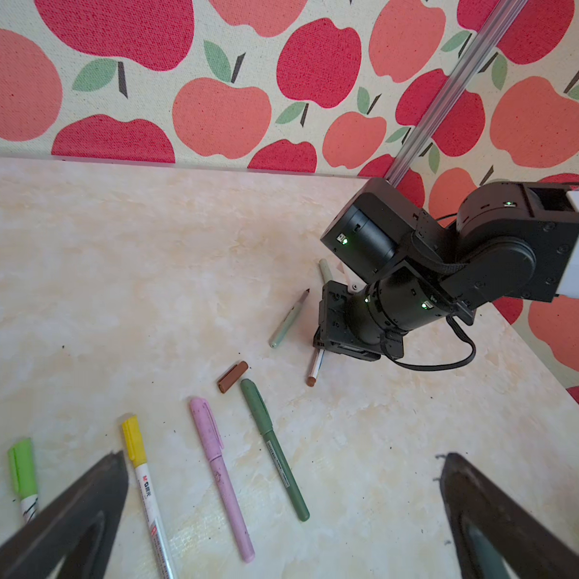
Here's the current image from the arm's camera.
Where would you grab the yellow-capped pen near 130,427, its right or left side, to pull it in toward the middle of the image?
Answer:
right
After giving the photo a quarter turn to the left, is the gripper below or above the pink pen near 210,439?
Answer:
above
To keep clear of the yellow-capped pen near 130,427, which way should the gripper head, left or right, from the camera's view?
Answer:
right
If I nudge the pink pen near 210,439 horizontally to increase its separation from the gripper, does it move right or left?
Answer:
left
